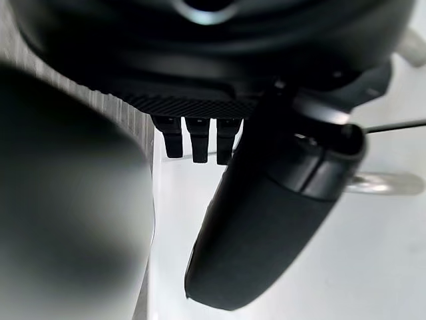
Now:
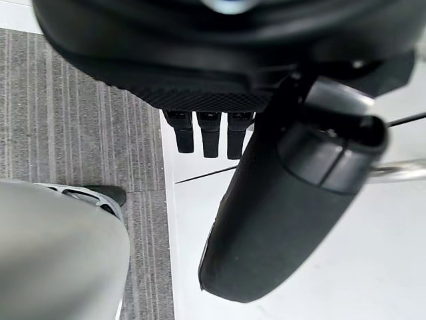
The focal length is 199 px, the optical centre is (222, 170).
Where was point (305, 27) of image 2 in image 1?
moved
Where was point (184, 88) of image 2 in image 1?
on the gripper
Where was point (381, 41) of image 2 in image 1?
on the gripper
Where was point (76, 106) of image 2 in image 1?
hidden
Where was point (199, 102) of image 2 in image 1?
on the gripper
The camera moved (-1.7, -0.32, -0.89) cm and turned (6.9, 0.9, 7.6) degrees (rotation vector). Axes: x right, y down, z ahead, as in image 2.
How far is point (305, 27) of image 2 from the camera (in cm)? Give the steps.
Match in image 1: it moved, so can't triangulate
Depth ~ 4.1 cm
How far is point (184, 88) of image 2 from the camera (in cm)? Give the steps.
Match in image 1: it moves with the camera, so can't triangulate
Depth ~ 6.2 cm
